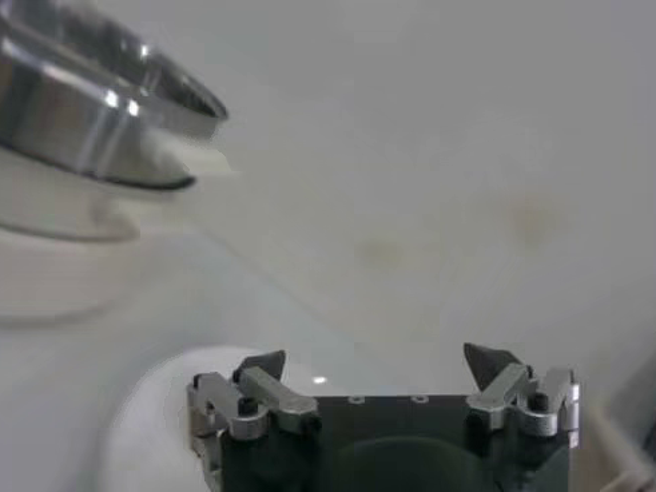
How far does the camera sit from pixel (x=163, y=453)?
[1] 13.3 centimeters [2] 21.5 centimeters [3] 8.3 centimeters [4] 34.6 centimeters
4
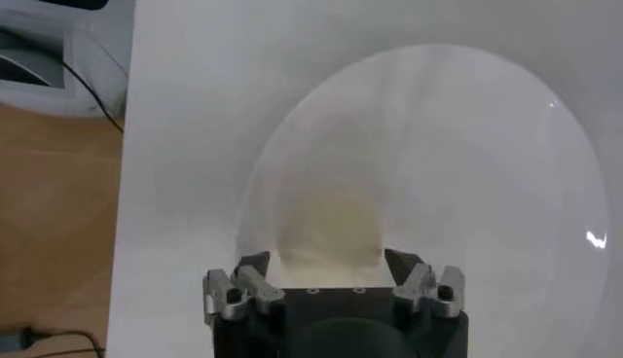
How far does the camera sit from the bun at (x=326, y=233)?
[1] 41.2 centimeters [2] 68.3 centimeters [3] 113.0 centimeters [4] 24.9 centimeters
4
